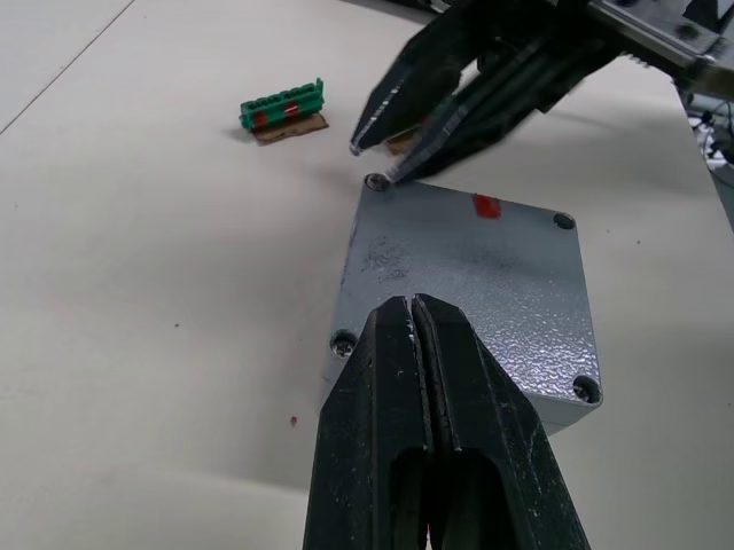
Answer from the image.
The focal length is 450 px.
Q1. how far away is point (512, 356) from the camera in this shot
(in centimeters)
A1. About 11.3 centimeters.

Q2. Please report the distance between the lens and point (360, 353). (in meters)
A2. About 0.074 meters.

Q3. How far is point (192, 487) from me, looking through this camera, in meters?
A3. About 0.124 meters.

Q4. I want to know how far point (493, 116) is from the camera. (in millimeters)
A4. About 138 millimeters.

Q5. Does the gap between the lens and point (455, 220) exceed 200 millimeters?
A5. Nope.

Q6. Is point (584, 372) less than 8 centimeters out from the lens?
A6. Nope.

